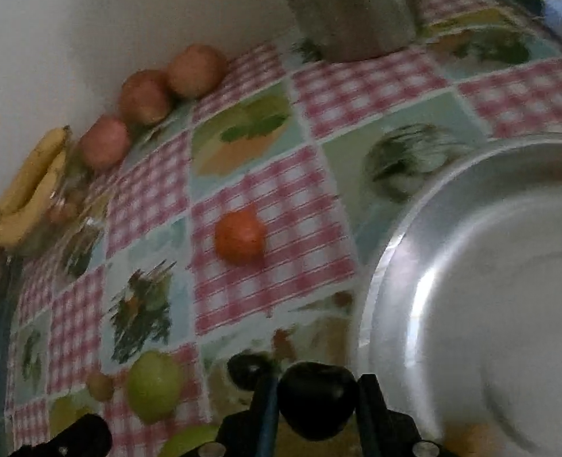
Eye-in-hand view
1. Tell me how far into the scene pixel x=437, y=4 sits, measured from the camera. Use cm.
It's 32 cm away.
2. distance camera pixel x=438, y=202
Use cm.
17 cm.
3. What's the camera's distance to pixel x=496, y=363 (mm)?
Estimated at 142 mm.
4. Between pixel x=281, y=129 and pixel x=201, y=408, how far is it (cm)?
Straight line: 23 cm.
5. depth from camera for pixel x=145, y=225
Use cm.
About 34 cm.
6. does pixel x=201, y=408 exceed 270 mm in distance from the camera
no
